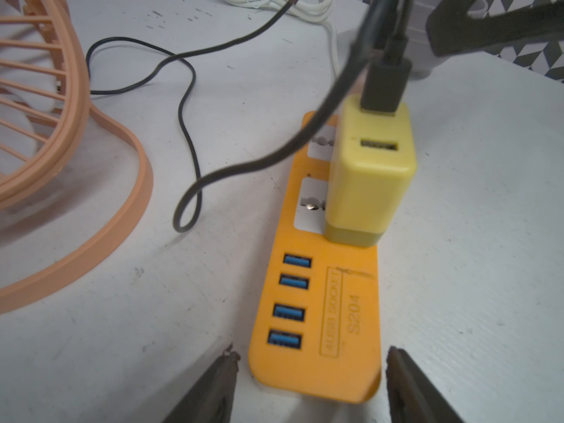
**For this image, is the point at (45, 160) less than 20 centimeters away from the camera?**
Yes.

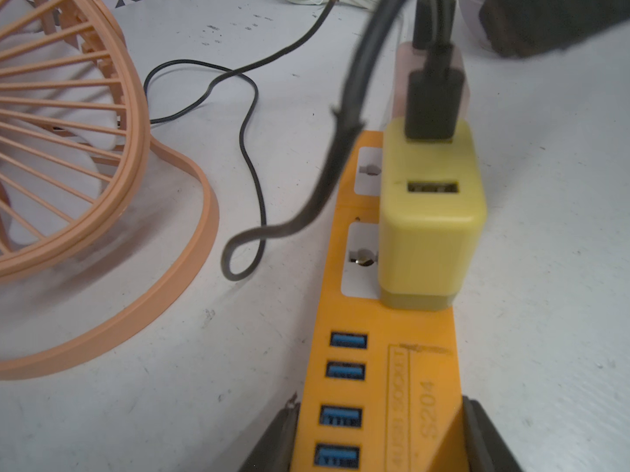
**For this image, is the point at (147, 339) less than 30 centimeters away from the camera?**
Yes.

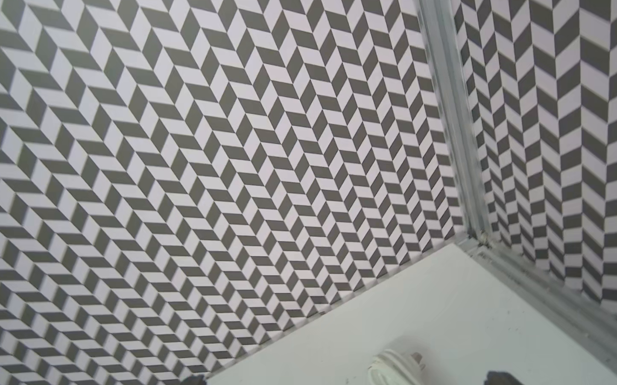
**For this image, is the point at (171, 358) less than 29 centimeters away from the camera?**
No.

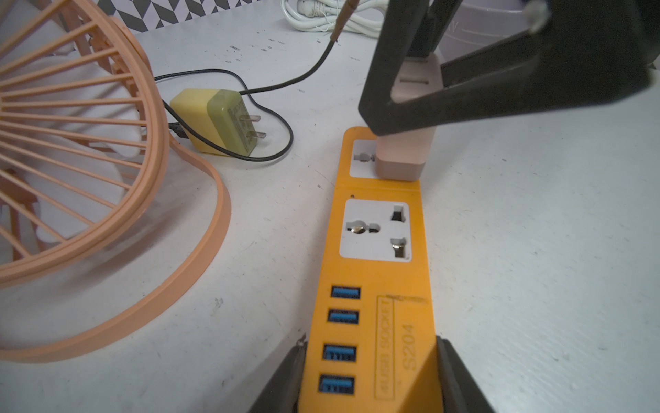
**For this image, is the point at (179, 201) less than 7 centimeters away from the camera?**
No.

